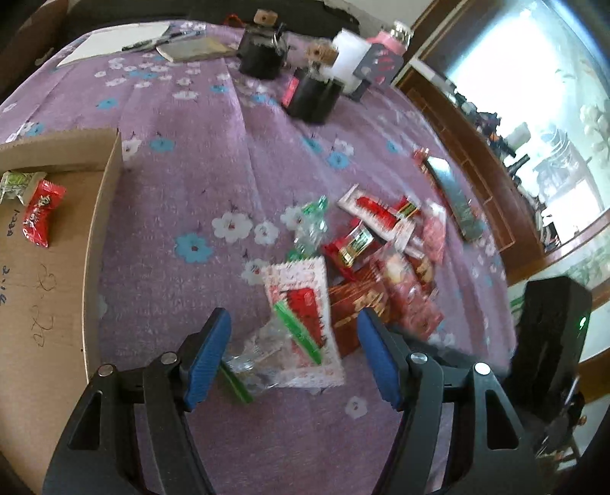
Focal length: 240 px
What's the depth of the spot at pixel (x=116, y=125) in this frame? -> 0.140 m or so.
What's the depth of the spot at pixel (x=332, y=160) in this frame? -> 0.225 m or so.
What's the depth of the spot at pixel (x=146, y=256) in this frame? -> 0.120 m or so.
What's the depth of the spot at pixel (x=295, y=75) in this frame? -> 0.200 m or so.
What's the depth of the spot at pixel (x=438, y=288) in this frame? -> 0.216 m or so.
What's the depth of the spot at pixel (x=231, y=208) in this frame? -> 0.156 m or so.
